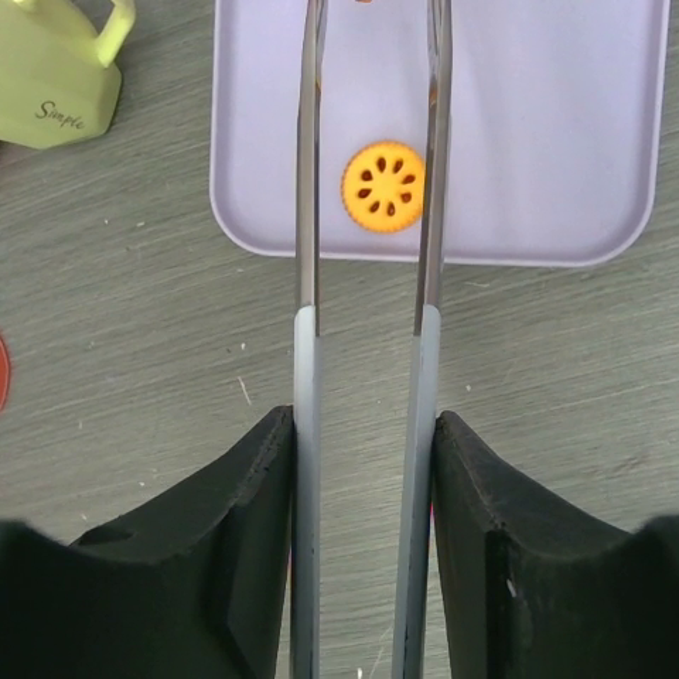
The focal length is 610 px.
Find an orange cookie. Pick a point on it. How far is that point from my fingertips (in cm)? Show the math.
Where the fingertips would meet: pixel (362, 421), depth: about 14.9 cm
Orange cookie: pixel (384, 173), depth: about 30.8 cm
Ahead = object depth - fingertip depth = 30.8 - 14.9 = 15.9 cm
Right of the fingertips: about 0.8 cm
Down from the fingertips: about -10.6 cm
Distance = sqrt(ahead^2 + right^2 + down^2) = sqrt(15.9^2 + 0.8^2 + (-10.6)^2) = 19.1 cm
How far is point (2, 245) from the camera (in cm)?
36.2
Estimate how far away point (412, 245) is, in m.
0.314
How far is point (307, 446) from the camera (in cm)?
13.1
